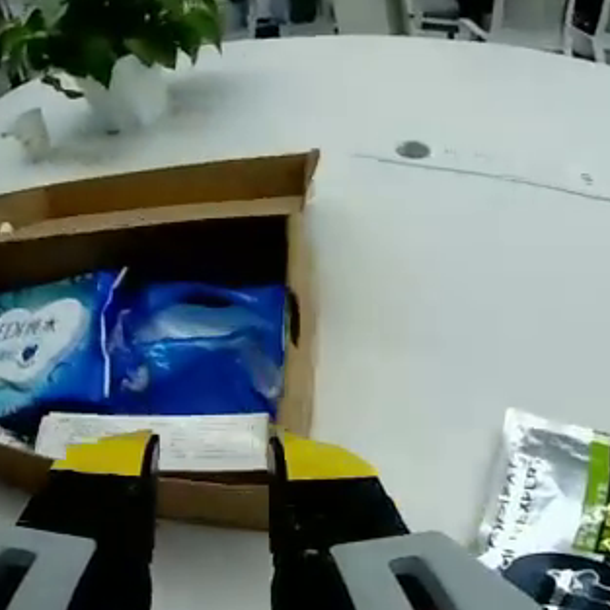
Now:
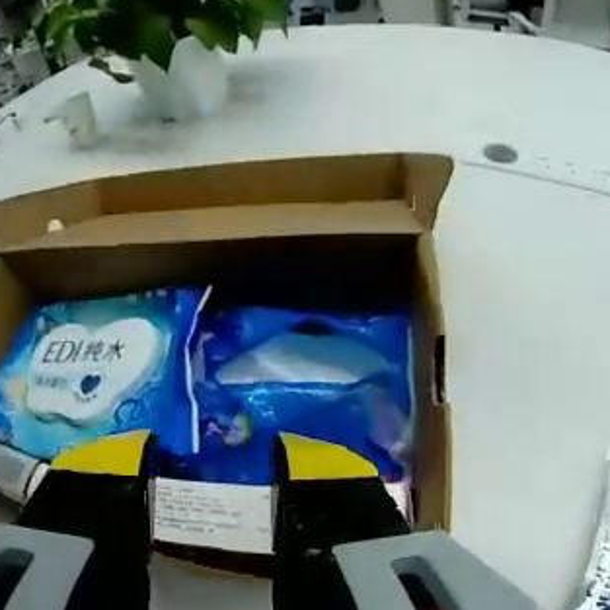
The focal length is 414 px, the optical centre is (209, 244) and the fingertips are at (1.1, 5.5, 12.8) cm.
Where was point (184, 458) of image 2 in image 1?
[96, 404]
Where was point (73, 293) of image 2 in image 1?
[19, 282]
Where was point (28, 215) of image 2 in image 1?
out of view
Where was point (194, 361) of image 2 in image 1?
[112, 330]
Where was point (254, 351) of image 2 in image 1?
[156, 317]
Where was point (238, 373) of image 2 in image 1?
[143, 334]
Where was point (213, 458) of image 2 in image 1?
[121, 404]
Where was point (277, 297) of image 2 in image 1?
[181, 275]
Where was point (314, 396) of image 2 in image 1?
[198, 348]
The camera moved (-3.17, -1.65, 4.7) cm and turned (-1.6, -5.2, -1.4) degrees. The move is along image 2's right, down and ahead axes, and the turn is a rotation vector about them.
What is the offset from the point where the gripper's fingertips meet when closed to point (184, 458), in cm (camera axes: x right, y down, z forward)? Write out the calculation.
In image 1: (96, 404)
Lens distortion: too large to triangulate
Depth by eye ≈ 16.8 cm
Right of the camera ≈ -1.1 cm
Down from the camera ≈ 9.6 cm
Offset = (right, down, depth) - fingertips = (-1.1, 9.6, 16.8) - (1.1, 5.5, 12.8) = (-2.2, 4.1, 4.0) cm
Between the fingers? no
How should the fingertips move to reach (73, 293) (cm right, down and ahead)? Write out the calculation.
In image 1: (19, 282)
Lens distortion: noticeable, but triangulation still works here
With the camera's turn undone = (19, 282) rotated by (1.6, 5.2, 1.4) degrees = (62, 265)
Parallax in y = 265 - 293 = -28 px
Pixels from centre = 265 - 244 = 21 px
Depth = (focal length × move down - pixels from centre × move ahead) / parallax = (414 × (-1.65) - 21 × 4.7) / (-28) = (-683.1 - 98.7) / (-28) = -781.8 / (-28) = 27.9 cm
Right of the camera ≈ -9.6 cm
Down from the camera ≈ 3.4 cm
Offset = (right, down, depth) - fingertips = (-9.6, 3.4, 27.9) - (1.1, 5.5, 12.8) = (-10.7, -2.1, 15.1) cm
Between the fingers? no
